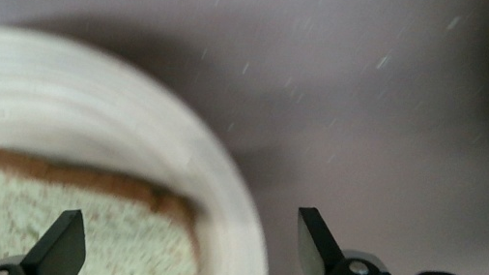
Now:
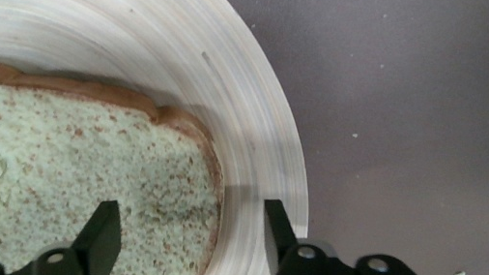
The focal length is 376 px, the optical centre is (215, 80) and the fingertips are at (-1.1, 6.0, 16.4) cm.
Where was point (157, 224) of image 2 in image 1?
out of view
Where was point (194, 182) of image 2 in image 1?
[180, 255]
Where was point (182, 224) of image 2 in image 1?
out of view
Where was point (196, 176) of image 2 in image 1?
[182, 251]
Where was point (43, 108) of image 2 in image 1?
[68, 198]
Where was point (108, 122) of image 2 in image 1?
[118, 210]
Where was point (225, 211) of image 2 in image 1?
out of view
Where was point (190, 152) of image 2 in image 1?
[178, 234]
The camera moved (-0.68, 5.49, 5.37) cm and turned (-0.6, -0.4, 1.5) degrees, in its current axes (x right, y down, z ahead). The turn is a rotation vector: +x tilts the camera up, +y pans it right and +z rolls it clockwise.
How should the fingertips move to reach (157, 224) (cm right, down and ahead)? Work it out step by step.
Match in image 1: out of view, so can't triangulate
Depth ≈ 16.7 cm
Right of the camera = (x - centre x) * depth / focal length = (157 - 215) * 16.7 / 376 = -2.6 cm
Down from the camera = (y - centre y) * depth / focal length = (224 - 80) * 16.7 / 376 = 6.4 cm
Offset = (right, down, depth) - fingertips = (-2.6, 6.4, 16.7) - (-1.1, 6.0, 16.4) = (-1.5, 0.4, 0.3) cm
Would the fingertips close on that exact spot? yes
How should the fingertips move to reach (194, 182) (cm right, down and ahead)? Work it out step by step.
Match in image 1: (180, 255)
Lens distortion: small
Corrected for the turn = (180, 255) rotated by (0.6, 0.4, -1.5) degrees = (187, 251)
Disparity in y = 251 - 182 = 69 px
Pixels from centre = 251 - 80 = 171 px
Depth = (focal length * move down - pixels from centre * move ahead) / disparity = (376 * 5.49 - 171 * 5.37) / 69 = (2064.24 - 918.27) / 69 = 1145.97 / 69 = 16.6 cm
Right of the camera = (x - centre x) * depth / focal length = (194 - 215) * 16.6 / 376 = -0.9 cm
Down from the camera = (y - centre y) * depth / focal length = (182 - 80) * 16.6 / 376 = 4.5 cm
Offset = (right, down, depth) - fingertips = (-0.9, 4.5, 16.6) - (-1.1, 6.0, 16.4) = (0.2, -1.5, 0.2) cm
Would the fingertips close on that exact spot? maybe
